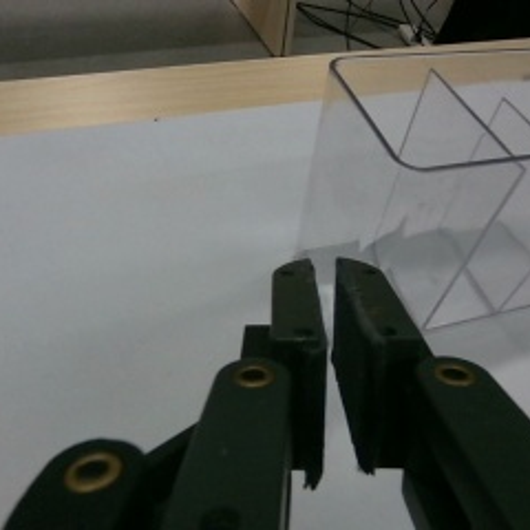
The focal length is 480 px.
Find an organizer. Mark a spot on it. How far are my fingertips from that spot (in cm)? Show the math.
Where the fingertips would meet: pixel (325, 297), depth ≈ 11.4 cm
Organizer: pixel (491, 168), depth ≈ 15.0 cm
Ahead = object depth - fingertip depth = 15.0 - 11.4 = 3.6 cm
Right of the fingertips ≈ 5.5 cm
Down from the fingertips ≈ -3.8 cm
Straight-line distance = √(ahead² + right² + down²) = √(3.6² + 5.5² + (-3.8)²) = 7.6 cm
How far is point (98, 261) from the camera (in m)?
0.223
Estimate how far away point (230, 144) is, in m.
0.293
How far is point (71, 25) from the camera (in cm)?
175.4
